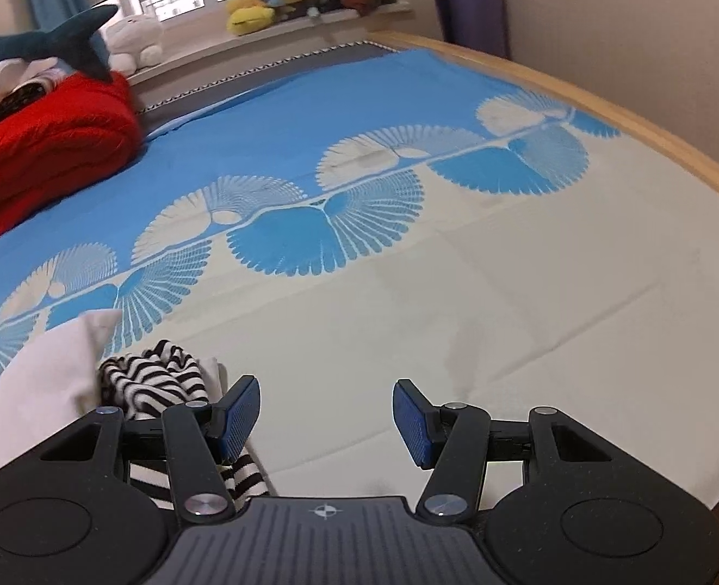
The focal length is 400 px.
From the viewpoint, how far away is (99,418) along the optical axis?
76 millimetres

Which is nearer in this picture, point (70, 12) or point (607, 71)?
point (607, 71)

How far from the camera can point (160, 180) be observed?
70.7 centimetres

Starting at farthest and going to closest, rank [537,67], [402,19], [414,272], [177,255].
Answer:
[402,19] > [537,67] > [177,255] > [414,272]

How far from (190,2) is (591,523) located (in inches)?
93.14

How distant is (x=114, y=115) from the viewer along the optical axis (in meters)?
0.759

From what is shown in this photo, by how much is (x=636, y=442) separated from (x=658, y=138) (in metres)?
0.497

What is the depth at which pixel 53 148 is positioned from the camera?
688 millimetres

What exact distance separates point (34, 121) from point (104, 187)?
0.255 meters

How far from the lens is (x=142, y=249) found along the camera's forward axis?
21.22 inches

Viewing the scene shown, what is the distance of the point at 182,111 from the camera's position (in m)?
1.020

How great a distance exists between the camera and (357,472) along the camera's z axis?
0.272 metres

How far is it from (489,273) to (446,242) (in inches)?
2.64

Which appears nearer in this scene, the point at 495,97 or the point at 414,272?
the point at 414,272

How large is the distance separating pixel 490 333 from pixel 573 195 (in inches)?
10.01

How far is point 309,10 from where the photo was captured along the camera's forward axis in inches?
47.39

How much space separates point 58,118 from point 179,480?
97.4cm

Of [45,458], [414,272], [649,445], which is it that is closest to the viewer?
[45,458]

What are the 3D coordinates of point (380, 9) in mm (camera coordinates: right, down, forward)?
(95, -1022, 1213)

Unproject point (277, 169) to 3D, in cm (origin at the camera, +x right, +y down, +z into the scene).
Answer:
(-13.1, -20.1, 63.0)

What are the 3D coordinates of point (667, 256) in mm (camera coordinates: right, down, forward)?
(344, -39, 356)

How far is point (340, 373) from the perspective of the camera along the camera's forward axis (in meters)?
0.336

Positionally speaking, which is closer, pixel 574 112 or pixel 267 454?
pixel 267 454
